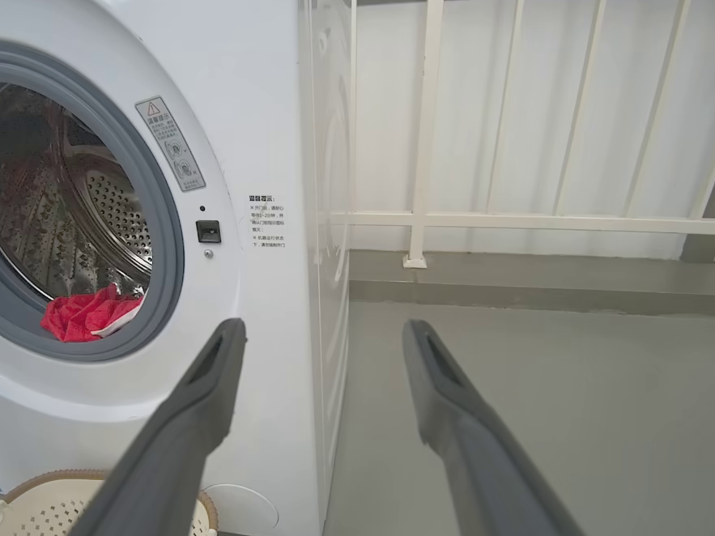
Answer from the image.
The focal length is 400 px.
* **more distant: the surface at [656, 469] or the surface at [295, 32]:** the surface at [656, 469]
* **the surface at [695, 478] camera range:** 687 millimetres
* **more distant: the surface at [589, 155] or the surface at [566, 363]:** the surface at [589, 155]
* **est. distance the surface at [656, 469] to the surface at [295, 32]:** 868 millimetres
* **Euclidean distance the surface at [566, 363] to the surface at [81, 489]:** 1022 millimetres
